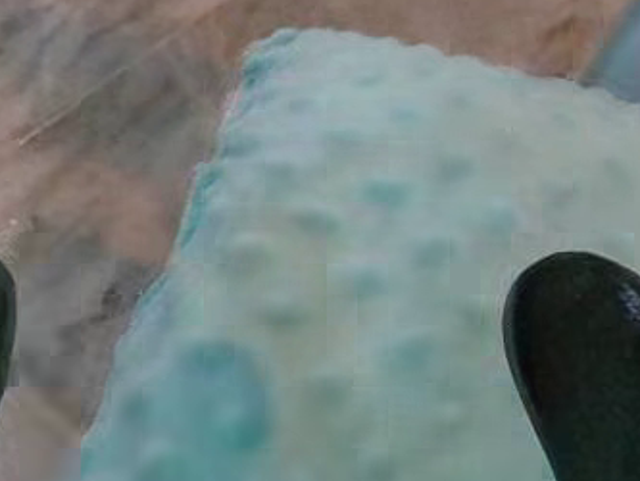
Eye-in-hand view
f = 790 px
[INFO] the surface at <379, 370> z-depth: 17 cm
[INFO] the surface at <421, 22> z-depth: 86 cm
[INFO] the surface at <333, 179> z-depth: 21 cm
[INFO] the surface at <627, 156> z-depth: 24 cm
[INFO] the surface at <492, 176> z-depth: 22 cm
